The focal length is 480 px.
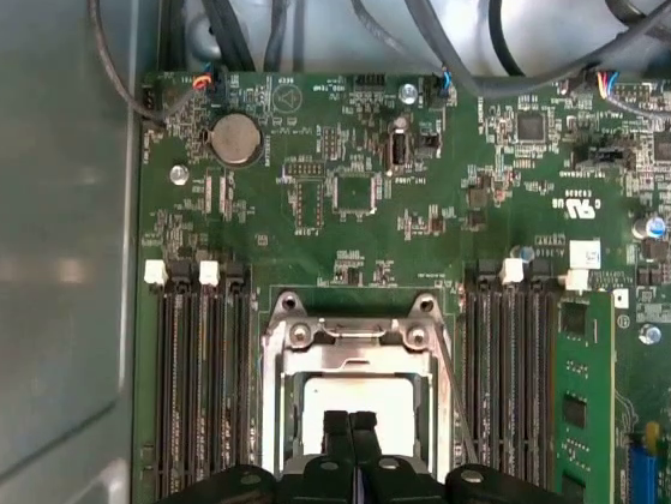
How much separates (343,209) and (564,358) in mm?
103

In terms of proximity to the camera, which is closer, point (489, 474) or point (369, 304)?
point (489, 474)

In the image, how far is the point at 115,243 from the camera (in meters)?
0.18

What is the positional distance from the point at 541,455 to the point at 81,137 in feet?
0.68

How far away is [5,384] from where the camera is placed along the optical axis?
116 millimetres

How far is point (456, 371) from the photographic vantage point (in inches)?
7.60

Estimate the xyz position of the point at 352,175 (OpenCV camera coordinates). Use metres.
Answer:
(0.007, -0.032, 0.197)

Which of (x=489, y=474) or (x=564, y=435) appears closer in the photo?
(x=489, y=474)

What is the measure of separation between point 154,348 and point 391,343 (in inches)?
3.77

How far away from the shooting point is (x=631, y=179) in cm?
20.1

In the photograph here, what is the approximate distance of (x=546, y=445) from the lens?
0.19m

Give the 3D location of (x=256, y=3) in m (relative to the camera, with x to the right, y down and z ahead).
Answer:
(-0.036, -0.115, 0.216)

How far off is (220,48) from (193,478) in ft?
0.60

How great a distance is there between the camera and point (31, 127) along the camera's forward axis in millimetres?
126

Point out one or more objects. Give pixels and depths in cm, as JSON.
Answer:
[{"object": "green module", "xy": [577, 397], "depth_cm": 17.7}, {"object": "cpu cover", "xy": [358, 336], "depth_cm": 18.9}]

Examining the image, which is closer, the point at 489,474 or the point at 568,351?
the point at 489,474

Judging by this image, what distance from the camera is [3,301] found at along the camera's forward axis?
116mm

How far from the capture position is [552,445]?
0.19m
